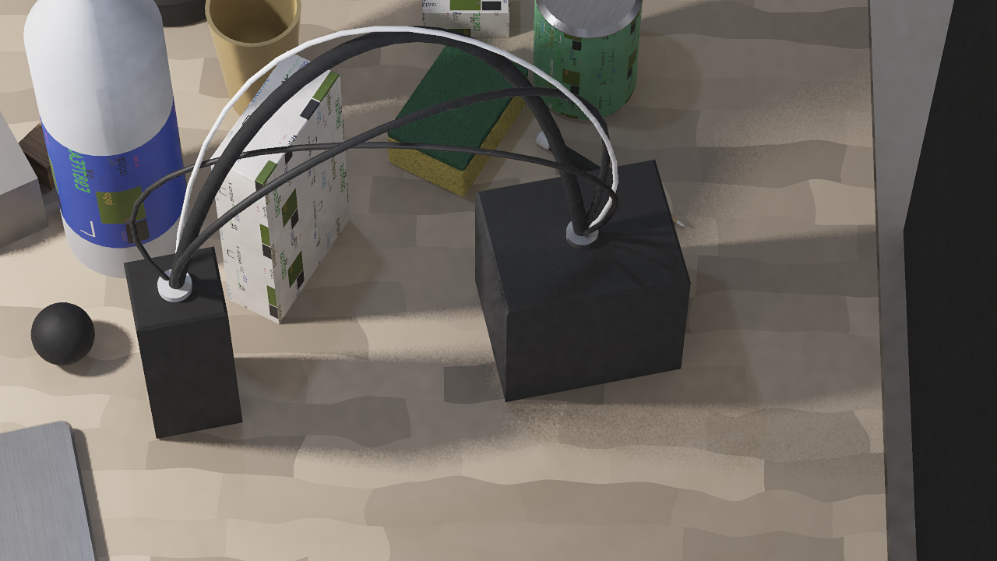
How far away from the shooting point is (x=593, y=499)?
2098mm

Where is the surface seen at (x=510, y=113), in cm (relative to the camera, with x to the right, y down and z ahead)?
(0.9, -11.8, 223.0)

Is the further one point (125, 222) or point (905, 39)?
point (905, 39)

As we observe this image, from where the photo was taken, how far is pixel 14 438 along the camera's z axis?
82.88 inches

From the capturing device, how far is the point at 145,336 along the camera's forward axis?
1.999 meters

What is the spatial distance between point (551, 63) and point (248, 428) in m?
0.332

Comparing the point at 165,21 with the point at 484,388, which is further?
the point at 165,21

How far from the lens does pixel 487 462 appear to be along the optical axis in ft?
6.927

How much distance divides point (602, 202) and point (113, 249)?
1.113ft

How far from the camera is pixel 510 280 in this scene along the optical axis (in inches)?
80.49

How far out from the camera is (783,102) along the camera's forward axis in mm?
2259

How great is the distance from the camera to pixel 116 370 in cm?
214.5

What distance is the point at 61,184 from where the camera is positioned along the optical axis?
6.917 ft

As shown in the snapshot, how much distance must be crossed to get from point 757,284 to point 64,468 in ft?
1.604

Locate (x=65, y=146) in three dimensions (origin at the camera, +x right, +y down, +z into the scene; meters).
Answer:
(-0.281, -0.087, 2.052)

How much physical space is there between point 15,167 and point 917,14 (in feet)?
4.343

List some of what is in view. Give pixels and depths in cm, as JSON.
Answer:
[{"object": "can", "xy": [587, 51], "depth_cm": 217.2}, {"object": "sponge", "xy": [455, 124], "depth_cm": 220.1}]
